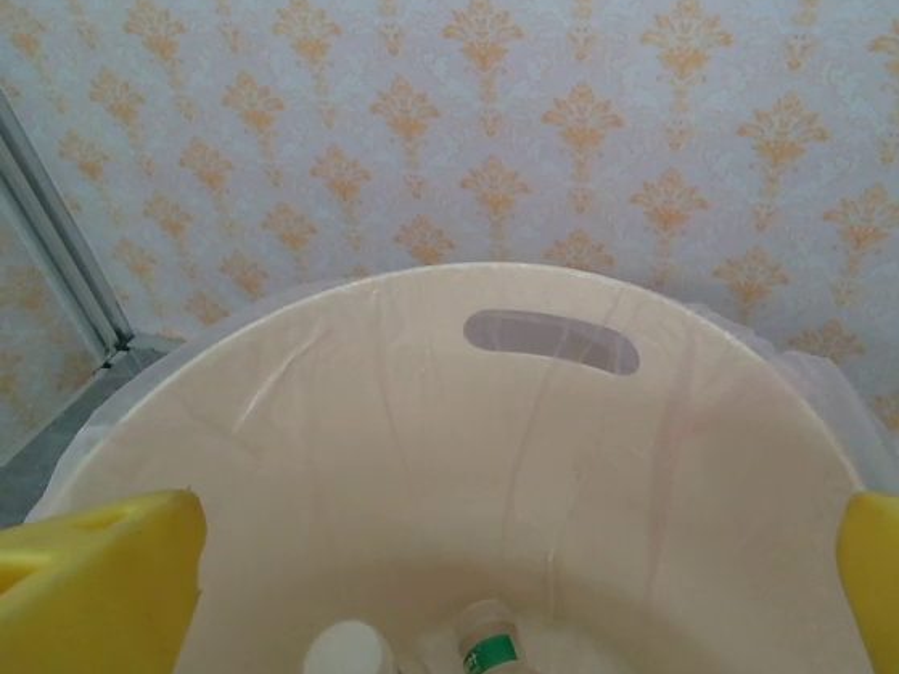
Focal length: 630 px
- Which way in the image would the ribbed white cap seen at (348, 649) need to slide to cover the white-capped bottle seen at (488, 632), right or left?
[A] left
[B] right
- B
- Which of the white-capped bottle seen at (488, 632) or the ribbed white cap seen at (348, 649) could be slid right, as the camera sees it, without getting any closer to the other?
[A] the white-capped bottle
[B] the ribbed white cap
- A
